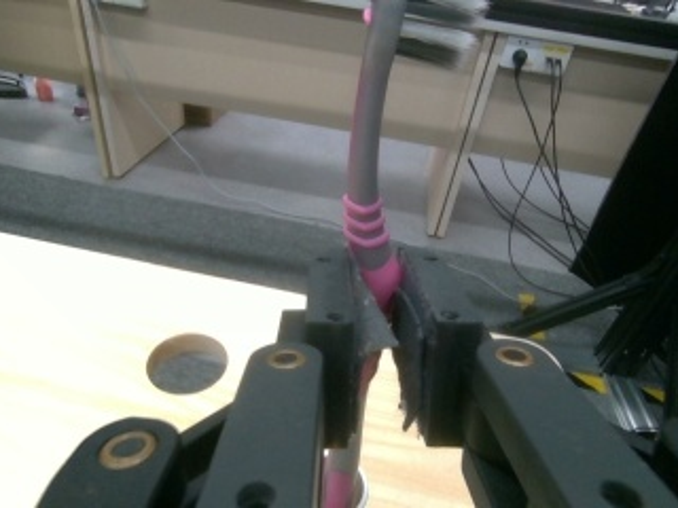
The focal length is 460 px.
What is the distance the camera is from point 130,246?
54.45 inches

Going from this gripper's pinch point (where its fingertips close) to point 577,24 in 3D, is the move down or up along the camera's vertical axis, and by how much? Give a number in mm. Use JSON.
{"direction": "up", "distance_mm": 393}

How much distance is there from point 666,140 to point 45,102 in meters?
2.48

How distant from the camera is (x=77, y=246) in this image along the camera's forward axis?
4.466ft

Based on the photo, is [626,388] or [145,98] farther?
[145,98]

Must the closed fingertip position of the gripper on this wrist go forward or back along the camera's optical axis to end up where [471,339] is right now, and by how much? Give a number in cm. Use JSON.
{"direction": "back", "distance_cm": 3.7}

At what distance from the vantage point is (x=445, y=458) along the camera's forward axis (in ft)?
0.83

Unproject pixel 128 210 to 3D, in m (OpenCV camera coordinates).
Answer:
(-0.711, -0.146, 1.535)

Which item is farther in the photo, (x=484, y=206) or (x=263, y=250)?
(x=484, y=206)

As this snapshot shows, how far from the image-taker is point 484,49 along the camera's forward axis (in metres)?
1.24

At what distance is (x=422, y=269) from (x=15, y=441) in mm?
250

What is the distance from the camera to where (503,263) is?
4.994ft

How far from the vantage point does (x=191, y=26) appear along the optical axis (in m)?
1.35

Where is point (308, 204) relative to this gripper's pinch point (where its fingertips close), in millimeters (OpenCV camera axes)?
(-121, -190, 1592)

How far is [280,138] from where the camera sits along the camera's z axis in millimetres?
2155

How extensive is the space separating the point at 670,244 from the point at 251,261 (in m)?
1.06

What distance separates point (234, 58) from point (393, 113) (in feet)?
1.67

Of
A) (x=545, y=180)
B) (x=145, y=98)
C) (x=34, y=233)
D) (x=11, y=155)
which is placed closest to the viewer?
(x=34, y=233)

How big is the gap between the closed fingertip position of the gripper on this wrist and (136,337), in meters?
0.24

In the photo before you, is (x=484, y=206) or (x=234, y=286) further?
(x=484, y=206)

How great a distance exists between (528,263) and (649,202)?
0.52m

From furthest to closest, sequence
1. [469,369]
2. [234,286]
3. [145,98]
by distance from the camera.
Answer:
[145,98]
[234,286]
[469,369]

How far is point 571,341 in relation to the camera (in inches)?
49.00

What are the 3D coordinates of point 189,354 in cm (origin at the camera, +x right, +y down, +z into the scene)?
(-9.6, 6.4, 29.2)

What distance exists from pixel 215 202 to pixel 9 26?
2.735 feet

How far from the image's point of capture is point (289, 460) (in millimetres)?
51

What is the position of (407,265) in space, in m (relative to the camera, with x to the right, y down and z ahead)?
(0.014, 0.002, 0.097)
